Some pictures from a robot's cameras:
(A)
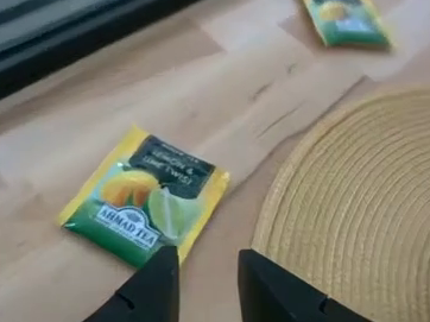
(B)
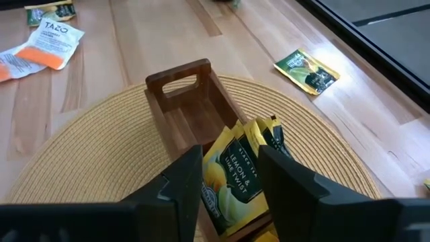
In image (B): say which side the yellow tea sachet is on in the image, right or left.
Right.
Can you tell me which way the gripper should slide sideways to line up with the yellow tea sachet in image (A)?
Left.
